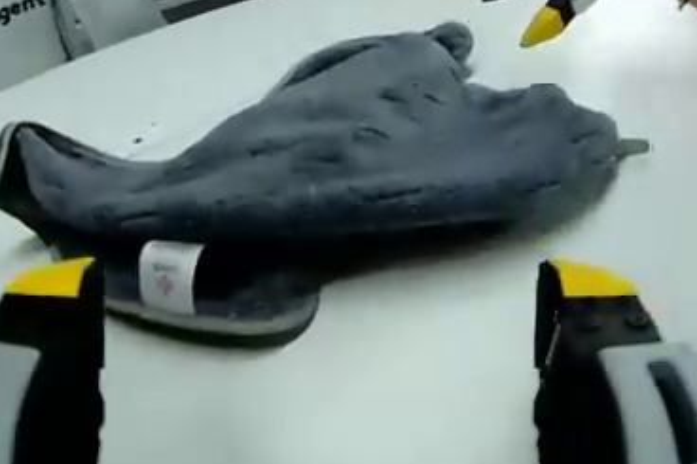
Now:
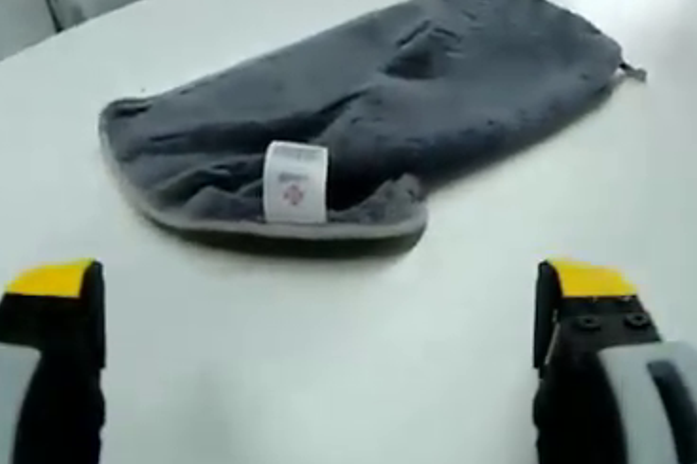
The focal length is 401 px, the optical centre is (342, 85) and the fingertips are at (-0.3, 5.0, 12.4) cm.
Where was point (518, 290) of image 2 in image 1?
[513, 322]
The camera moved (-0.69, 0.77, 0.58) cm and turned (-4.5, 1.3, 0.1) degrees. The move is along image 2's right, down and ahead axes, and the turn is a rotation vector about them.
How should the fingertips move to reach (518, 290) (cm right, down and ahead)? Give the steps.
Match in image 1: (513, 322)
Lens distortion: too large to triangulate
Estimated depth ≈ 15.2 cm
Right of the camera ≈ 8.0 cm
Down from the camera ≈ 9.3 cm
From the fingertips = (right, down, depth) − fingertips = (8.0, 9.3, 15.2) − (-0.3, 5.0, 12.4) = (8.3, 4.3, 2.8) cm
Would the fingertips close on that exact spot? no
